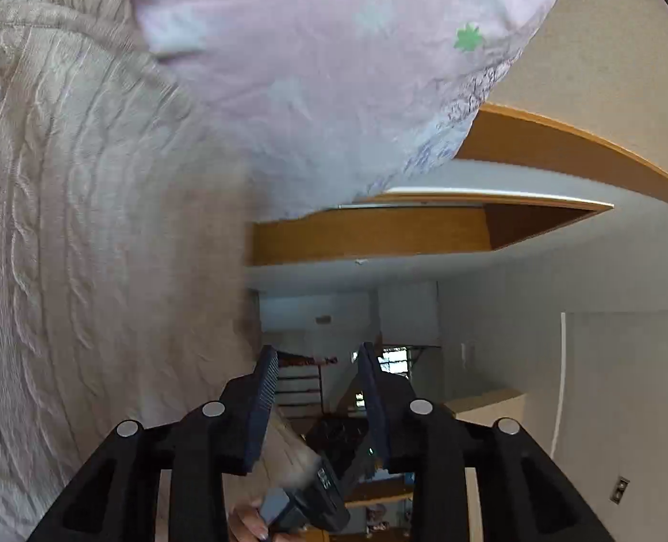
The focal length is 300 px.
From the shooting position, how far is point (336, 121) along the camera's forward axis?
0.228m

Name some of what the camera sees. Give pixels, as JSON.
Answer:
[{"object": "sweater", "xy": [72, 235]}]

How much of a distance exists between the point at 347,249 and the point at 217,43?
64.19 inches

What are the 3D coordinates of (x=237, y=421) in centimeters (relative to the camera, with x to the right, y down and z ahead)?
(-2.8, 4.5, 7.6)

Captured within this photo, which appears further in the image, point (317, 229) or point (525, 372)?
point (525, 372)

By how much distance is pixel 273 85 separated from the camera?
0.534 ft

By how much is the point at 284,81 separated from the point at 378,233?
5.284 ft

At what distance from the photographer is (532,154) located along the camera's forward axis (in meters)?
0.478

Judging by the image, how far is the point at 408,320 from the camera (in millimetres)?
4851

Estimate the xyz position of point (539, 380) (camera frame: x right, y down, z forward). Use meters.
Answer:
(1.811, 0.930, 2.000)

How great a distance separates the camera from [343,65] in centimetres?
16.3

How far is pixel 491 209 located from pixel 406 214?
577 mm

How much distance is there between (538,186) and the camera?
65.1 centimetres

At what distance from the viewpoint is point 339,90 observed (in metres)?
0.188

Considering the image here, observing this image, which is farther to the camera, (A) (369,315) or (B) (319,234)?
(A) (369,315)

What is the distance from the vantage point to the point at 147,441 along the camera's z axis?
0.062 meters

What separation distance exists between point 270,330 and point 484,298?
3.705 m

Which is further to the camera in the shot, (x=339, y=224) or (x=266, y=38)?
(x=339, y=224)
